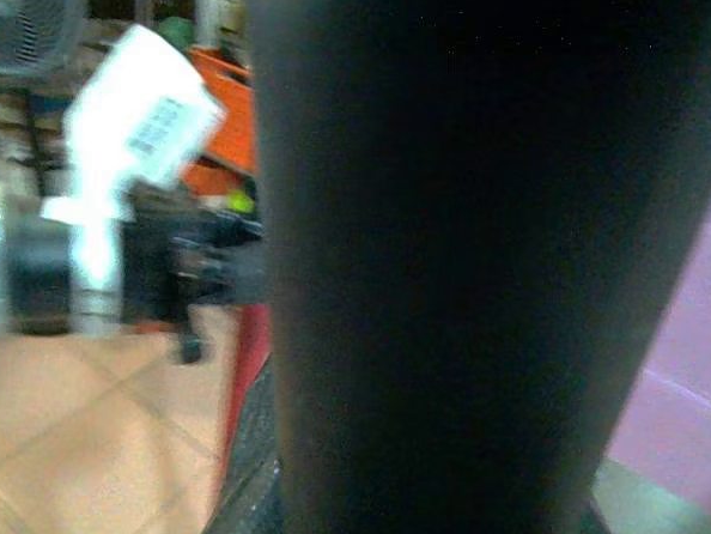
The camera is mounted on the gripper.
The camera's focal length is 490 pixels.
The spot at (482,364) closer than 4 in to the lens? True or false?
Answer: True.
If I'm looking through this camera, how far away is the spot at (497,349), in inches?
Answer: 2.5 in.
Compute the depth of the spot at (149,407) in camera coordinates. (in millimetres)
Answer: 973 mm.
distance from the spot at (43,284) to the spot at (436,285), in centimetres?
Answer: 17.6 cm.
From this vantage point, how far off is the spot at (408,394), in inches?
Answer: 2.5 in.
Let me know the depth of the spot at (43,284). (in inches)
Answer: 7.2 in.
